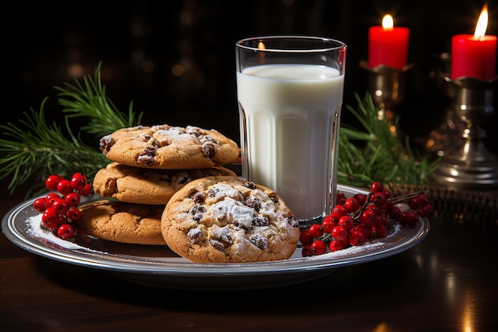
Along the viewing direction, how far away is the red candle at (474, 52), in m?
0.908 m
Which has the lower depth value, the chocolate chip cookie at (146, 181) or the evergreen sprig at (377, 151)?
the chocolate chip cookie
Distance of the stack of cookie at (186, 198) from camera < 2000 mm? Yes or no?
yes
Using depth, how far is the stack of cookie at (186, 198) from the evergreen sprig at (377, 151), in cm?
23.2 cm
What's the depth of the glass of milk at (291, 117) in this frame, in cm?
74.7 cm
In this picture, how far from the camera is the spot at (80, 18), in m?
1.345 m
